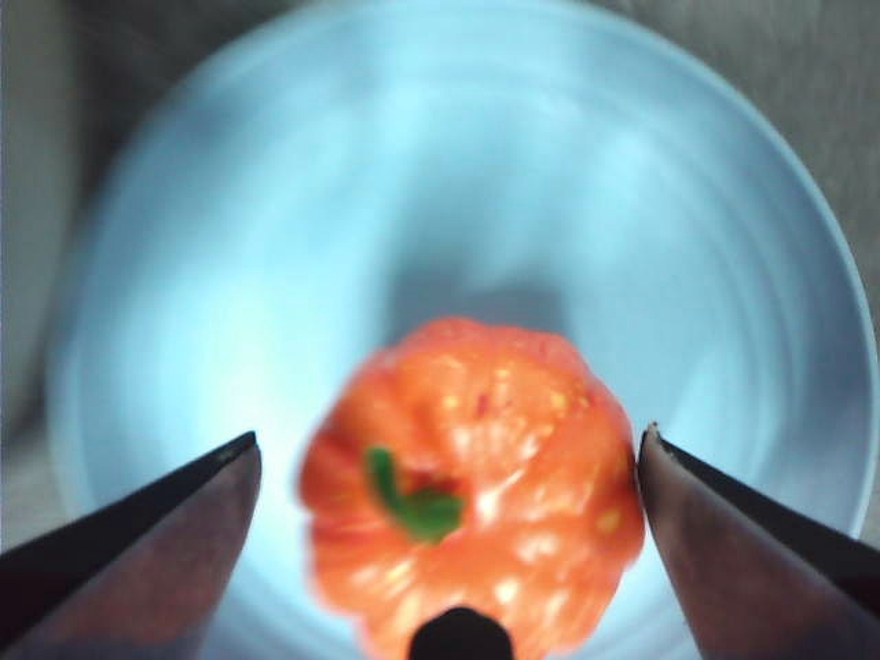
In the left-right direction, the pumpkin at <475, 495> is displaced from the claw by 0.5 cm to the right.
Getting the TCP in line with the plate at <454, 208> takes 0.1 cm to the right and 4.1 cm up.
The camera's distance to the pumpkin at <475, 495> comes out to 12.4 cm.
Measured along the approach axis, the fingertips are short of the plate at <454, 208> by 5.9 cm.
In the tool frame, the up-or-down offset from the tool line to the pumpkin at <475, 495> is 0.4 cm down.
